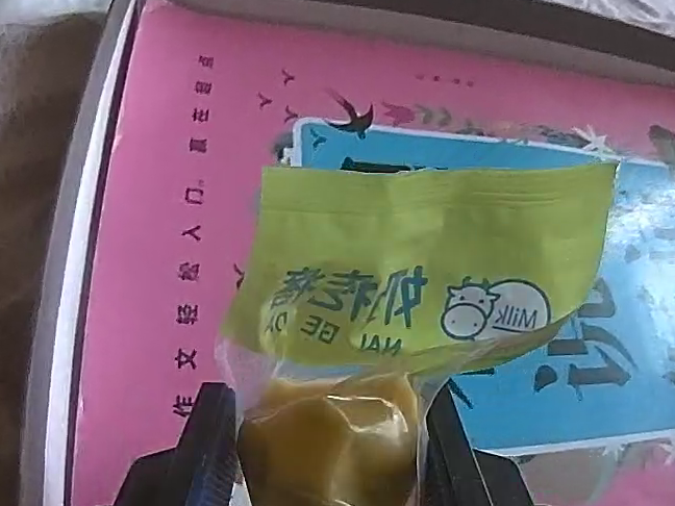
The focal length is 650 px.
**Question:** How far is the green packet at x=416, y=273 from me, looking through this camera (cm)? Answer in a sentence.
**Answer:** In this image, the depth of the green packet at x=416, y=273 is roughly 11.1 cm.

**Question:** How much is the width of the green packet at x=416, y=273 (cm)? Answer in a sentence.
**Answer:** Side to side, the width of the green packet at x=416, y=273 is about 3.6 cm.

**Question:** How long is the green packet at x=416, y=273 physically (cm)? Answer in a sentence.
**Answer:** Lengthwise, the green packet at x=416, y=273 comes in at around 6.2 cm.

